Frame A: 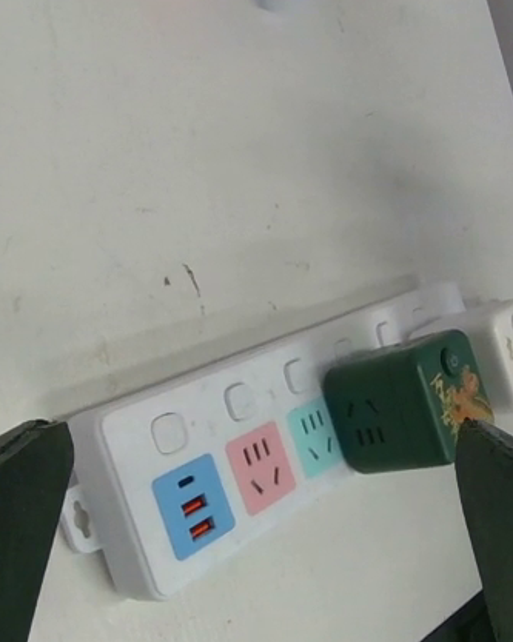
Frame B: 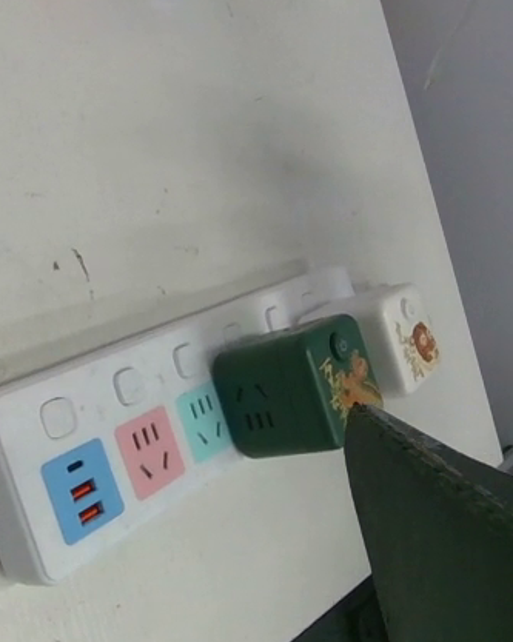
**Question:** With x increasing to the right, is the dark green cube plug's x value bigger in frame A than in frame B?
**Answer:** yes

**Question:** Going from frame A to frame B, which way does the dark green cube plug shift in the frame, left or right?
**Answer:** left

